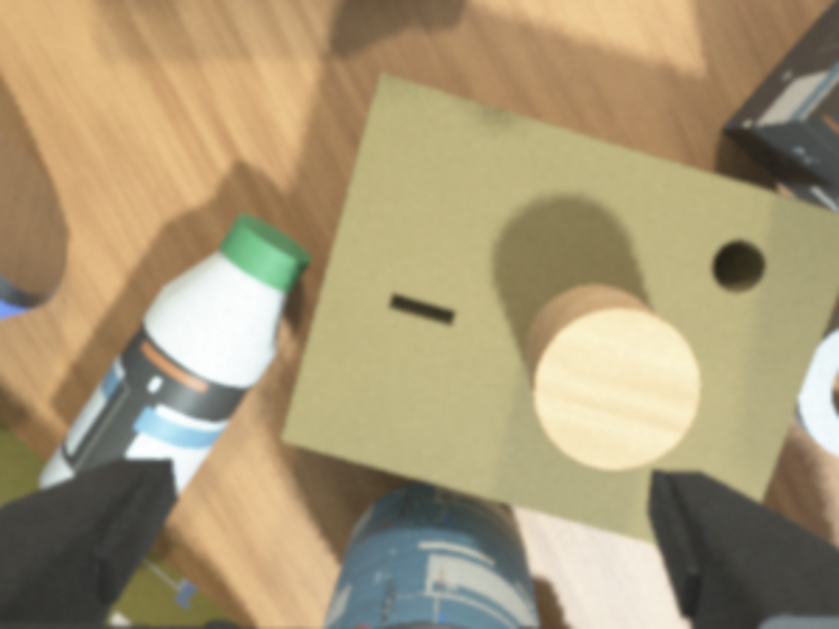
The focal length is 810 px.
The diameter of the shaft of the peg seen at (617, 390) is 1.7 inches.
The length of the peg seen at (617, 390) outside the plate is 1.6 inches.
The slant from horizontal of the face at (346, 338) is 0 deg.
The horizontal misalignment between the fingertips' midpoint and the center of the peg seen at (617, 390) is 1.9 inches.
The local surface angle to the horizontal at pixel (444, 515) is 90 deg.
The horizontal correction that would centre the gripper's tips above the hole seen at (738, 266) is 3.8 inches.
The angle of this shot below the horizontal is 79 deg.
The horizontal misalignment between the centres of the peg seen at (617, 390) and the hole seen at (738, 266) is 2.0 inches.
